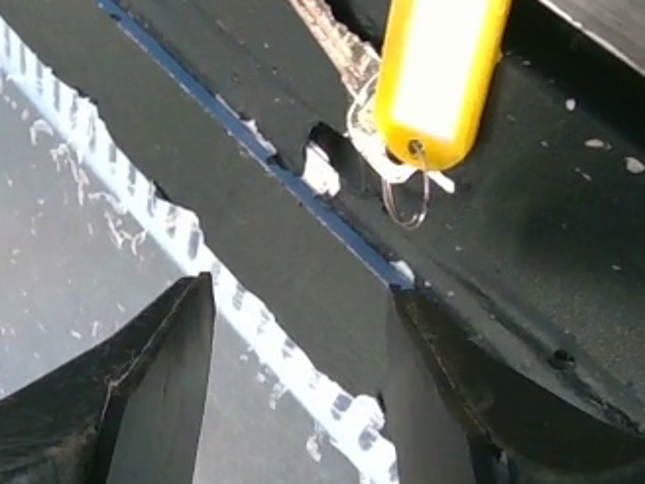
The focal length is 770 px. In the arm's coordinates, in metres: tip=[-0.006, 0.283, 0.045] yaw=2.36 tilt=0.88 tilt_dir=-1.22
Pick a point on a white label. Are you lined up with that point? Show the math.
White label: pixel (449, 8)
Going straight down, the gripper lands at: (405, 245)
Error right in the picture ≈ 0.008 m
Error up in the picture ≈ 0.054 m
Picture right, in the arm's axes = (cos(yaw), sin(yaw)) = (cos(2.36), sin(2.36)) = (-0.710, 0.704)
Picture up, in the arm's axes = (-sin(yaw), cos(yaw)) = (-0.704, -0.710)
Move = error right × picture right + error up × picture up = 0.008 × (-0.710, 0.704) + 0.054 × (-0.704, -0.710) = (-0.044, -0.033) m
Goal = tip + move = (-0.006, 0.283) + (-0.044, -0.033) = (-0.050, 0.250) m
Length of the move = √((-0.044)² + (-0.033)²) = 0.055 m
Lined up (within 0.02 m)? 0.055 ≥ 0.02, so no
